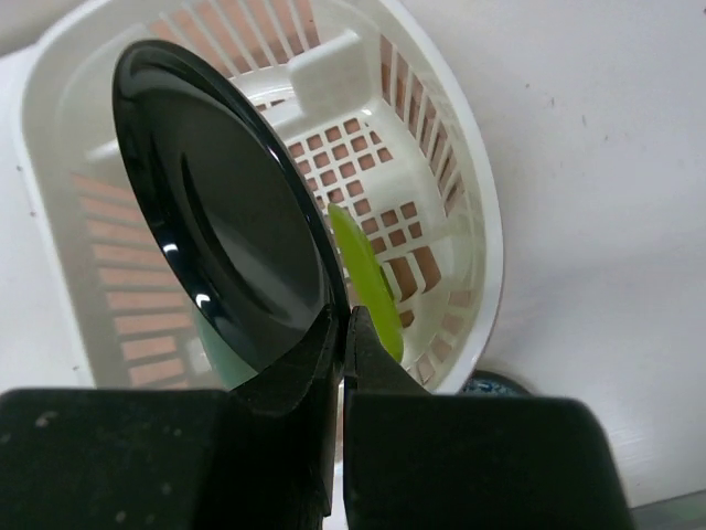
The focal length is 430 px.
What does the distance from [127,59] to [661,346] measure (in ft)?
1.580

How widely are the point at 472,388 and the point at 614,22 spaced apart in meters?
0.409

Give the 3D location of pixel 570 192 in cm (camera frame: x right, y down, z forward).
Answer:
(21.3, -7.1, 44.0)

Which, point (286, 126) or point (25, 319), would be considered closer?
point (286, 126)

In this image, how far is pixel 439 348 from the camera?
35.1 centimetres

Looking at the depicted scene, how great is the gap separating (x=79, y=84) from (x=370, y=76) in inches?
10.27

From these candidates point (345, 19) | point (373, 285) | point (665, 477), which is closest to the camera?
point (373, 285)

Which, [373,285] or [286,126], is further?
[286,126]

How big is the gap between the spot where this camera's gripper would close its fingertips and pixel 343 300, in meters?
0.016

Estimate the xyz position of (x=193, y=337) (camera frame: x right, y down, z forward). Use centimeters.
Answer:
(-17.2, 7.7, 43.9)

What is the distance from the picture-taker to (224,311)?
0.708 feet

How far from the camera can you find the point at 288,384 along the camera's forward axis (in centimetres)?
8.2

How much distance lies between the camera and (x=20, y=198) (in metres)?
0.526

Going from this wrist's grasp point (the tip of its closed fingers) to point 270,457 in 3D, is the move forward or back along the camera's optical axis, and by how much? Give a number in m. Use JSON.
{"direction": "back", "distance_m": 0.099}

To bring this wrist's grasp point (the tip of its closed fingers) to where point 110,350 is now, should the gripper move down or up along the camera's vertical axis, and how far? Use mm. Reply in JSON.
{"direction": "down", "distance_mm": 51}

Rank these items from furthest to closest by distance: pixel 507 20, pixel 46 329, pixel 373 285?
pixel 46 329 → pixel 507 20 → pixel 373 285

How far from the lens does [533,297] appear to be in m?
0.435

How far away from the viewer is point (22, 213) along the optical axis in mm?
525

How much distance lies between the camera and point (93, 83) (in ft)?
1.257

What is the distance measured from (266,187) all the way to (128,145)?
0.241ft

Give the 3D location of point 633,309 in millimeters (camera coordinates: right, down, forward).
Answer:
(266, 47, 422)

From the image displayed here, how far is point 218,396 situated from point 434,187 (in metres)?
0.412

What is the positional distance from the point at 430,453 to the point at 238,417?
0.018 meters

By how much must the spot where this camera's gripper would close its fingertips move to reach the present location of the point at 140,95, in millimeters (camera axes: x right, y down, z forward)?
(-81, -84, 18)

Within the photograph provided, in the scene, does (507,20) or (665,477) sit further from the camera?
(507,20)

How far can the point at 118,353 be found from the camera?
0.343 m

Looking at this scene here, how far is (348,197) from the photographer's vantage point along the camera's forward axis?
460 millimetres
